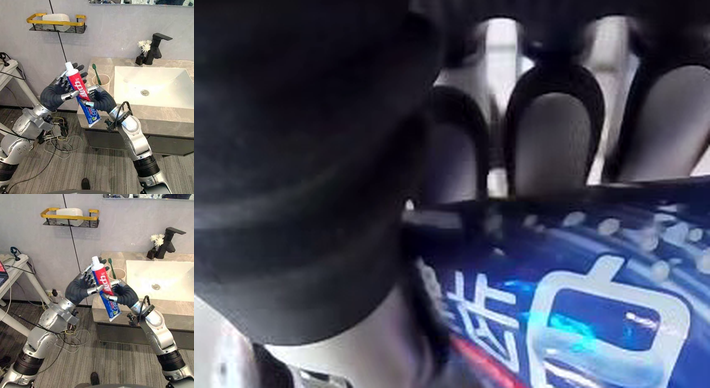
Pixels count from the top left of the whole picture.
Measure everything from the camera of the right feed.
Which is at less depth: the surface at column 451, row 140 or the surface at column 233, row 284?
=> The surface at column 233, row 284
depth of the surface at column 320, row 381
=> 9.5 cm
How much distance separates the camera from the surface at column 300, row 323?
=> 7.9 cm
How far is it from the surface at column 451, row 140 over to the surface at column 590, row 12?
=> 3.6 cm
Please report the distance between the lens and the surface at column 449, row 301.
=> 8.2 cm
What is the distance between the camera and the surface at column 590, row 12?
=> 8.3 cm
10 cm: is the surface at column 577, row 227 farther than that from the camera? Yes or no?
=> No
